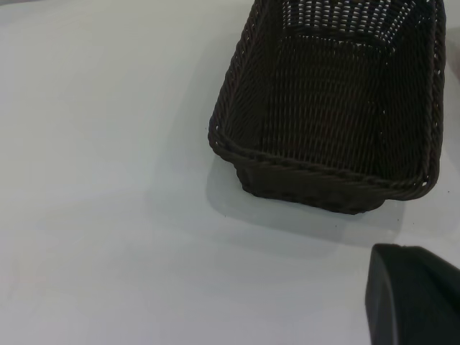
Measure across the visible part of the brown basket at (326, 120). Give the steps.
Actual size ≈ 22.6 cm
Edges: (215, 107), (442, 107)
Size in the image = 442 - 215 = 227 px
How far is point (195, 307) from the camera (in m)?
0.46
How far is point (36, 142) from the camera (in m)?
0.56
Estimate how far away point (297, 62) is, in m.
0.60
